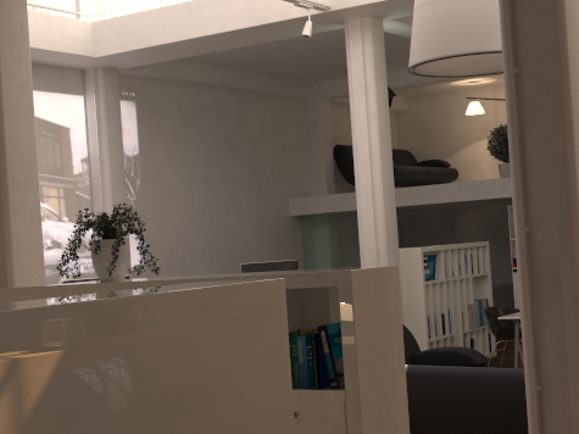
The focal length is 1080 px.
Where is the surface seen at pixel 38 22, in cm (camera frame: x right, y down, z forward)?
(-344, -267, 1506)

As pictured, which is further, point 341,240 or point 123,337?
point 341,240

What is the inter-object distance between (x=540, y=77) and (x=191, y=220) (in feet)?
42.9

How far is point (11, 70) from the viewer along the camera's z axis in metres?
9.06

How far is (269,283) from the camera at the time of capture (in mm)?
5099

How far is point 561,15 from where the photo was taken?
6306 millimetres

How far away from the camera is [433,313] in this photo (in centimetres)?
1502

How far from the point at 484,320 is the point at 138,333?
12.7 meters

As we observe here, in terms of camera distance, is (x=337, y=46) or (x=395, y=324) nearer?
(x=395, y=324)

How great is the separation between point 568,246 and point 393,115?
767 inches

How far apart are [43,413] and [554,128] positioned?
12.0 ft

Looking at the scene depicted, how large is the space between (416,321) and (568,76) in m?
8.86

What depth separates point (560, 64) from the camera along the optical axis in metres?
6.30

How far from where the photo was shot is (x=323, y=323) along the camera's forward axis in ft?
20.9

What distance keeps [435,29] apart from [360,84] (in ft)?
14.8

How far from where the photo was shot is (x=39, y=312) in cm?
390

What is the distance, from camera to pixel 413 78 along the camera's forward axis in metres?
21.0

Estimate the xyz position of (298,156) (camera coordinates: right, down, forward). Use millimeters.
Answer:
(180, -1225, 21996)

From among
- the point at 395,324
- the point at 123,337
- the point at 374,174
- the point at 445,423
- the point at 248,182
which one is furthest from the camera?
the point at 248,182

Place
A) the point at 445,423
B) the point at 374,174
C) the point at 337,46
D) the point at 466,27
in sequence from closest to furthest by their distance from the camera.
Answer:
the point at 445,423 → the point at 466,27 → the point at 374,174 → the point at 337,46

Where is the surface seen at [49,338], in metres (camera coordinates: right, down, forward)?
(-0.86, 0.44, 3.93)

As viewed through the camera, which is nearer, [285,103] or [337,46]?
[337,46]

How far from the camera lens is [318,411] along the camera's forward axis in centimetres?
584
